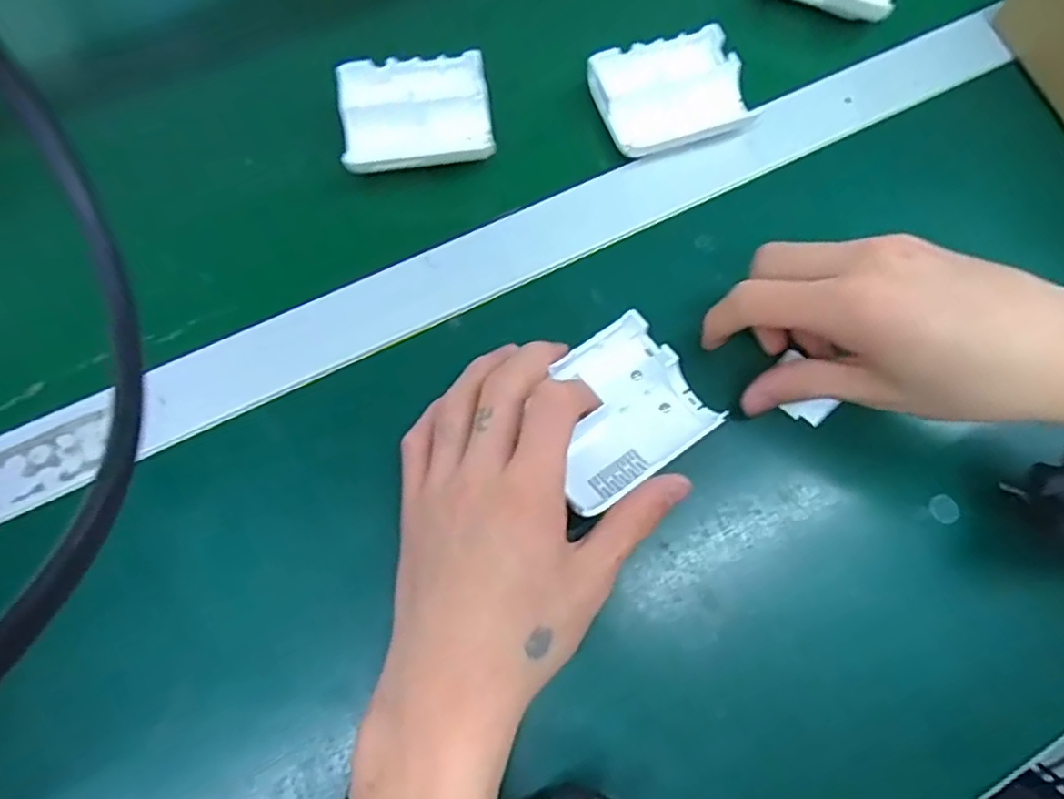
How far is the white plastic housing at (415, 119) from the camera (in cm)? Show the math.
Opposite edges: (340, 120), (489, 102)
Physical span: about 8.4 cm
Span in the image = sqrt((489 - 340)^2 + (120 - 102)^2) = 150 px
Focal length: about 660 px
Depth = focal length * physical span / span in the image = 660 * 8.4 / 150 = 37.0 cm
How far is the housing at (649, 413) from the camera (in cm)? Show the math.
Opposite edges: (582, 517), (725, 411)
Physical span: about 8.2 cm
Span in the image = sqrt((725 - 582)^2 + (517 - 411)^2) = 178 px
Depth = focal length * physical span / span in the image = 660 * 8.2 / 178 = 30.4 cm
